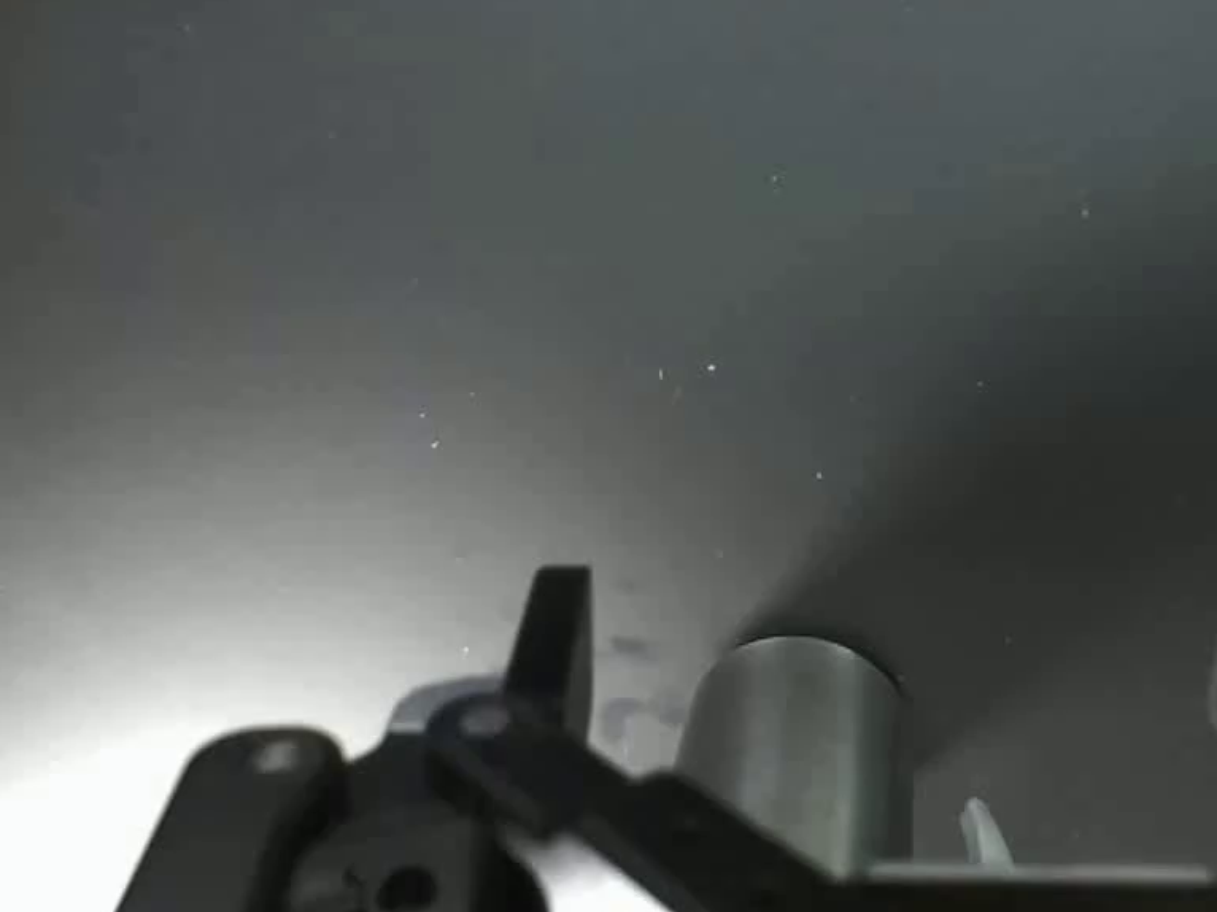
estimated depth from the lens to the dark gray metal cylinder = 41.8 centimetres
